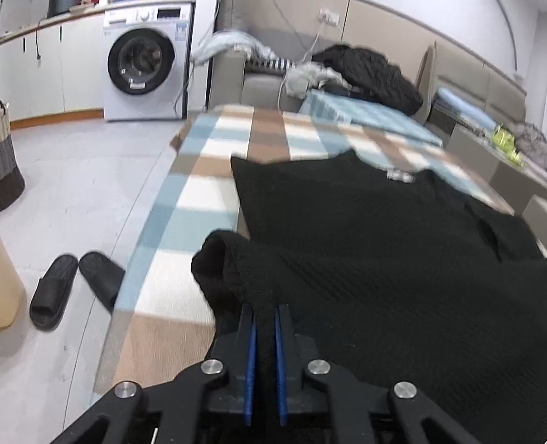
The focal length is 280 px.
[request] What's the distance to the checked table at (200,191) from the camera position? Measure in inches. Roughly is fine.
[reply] 13 inches.
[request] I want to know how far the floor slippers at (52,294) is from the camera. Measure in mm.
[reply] The floor slippers at (52,294) sits about 650 millimetres away.
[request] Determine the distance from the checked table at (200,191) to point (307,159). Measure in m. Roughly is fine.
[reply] Roughly 0.20 metres in a straight line.
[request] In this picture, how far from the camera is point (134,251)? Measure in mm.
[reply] Close to 243 millimetres.
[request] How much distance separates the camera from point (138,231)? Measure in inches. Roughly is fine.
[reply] It's about 40 inches away.
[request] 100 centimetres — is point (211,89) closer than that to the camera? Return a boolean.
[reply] False
